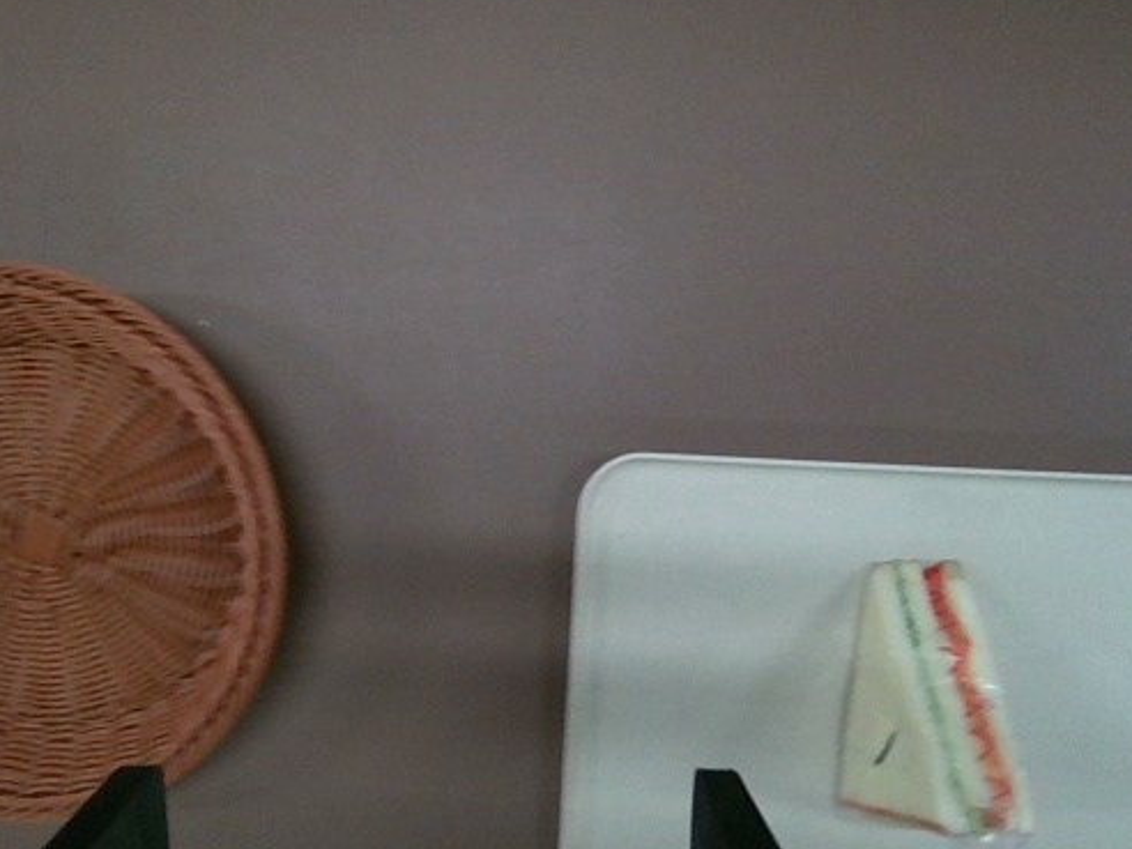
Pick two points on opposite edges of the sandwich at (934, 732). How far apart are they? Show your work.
Actual span ≈ 13.8 cm
Edge pixels: (934, 564), (934, 829)
Apparent span = 829 − 564 = 265 px
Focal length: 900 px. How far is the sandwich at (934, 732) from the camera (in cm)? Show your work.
Distance = focal length × actual span / apparent span = 900 × 13.8 / 265 = 46.9 cm
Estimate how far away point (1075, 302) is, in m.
0.472
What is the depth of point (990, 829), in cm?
40.1
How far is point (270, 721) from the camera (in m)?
0.517
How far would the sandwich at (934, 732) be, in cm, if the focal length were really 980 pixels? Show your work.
Distance = focal length × actual span / apparent span = 980 × 13.8 / 265 = 51.0 cm
